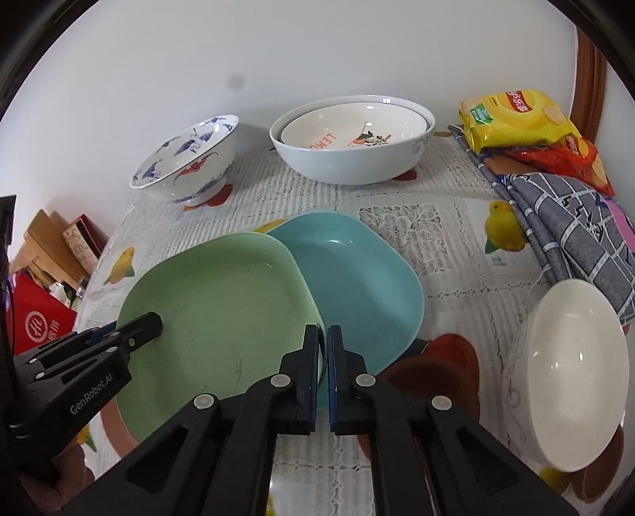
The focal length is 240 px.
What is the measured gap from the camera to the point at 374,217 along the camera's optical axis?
22.8 centimetres

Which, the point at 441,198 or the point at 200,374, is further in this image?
the point at 441,198

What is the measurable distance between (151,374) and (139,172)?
30.3cm

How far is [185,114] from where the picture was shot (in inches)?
12.30

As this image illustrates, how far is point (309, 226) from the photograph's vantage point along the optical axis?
0.208 meters

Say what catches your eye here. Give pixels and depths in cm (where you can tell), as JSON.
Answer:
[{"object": "small white bowl", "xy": [576, 373]}, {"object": "green plate", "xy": [218, 298], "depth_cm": 17.0}, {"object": "blue plate", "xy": [357, 278], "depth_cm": 18.9}, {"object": "checked cloth", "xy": [568, 214]}]

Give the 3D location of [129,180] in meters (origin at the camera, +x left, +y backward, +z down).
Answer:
(0.435, -0.394, -0.204)

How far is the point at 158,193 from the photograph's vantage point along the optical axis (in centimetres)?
24.2

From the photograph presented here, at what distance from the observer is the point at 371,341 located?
0.523ft

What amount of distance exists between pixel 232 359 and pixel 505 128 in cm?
38.8

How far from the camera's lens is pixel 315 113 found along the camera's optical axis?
0.983 ft

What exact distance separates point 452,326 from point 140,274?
0.345 meters

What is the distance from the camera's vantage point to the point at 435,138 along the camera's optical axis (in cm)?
31.8

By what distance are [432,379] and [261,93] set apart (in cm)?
41.9

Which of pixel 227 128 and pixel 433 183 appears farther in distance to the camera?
pixel 227 128

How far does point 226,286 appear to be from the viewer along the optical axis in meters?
0.173

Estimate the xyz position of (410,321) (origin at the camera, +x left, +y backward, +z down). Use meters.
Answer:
(-0.055, -0.145, 0.032)

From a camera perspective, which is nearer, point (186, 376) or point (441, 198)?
point (186, 376)
